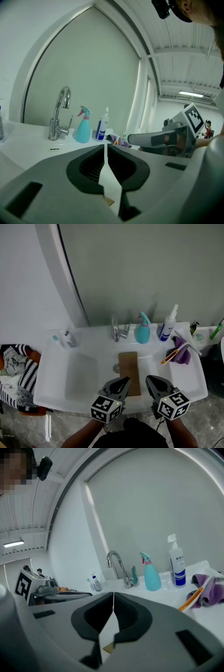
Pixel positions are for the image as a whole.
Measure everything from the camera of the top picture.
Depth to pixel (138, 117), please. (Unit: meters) 1.330
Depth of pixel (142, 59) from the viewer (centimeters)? 141.6
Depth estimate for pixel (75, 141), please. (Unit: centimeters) 31.5
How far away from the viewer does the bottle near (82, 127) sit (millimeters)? 329
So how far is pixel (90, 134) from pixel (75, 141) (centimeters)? 14.9
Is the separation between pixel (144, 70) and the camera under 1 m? no
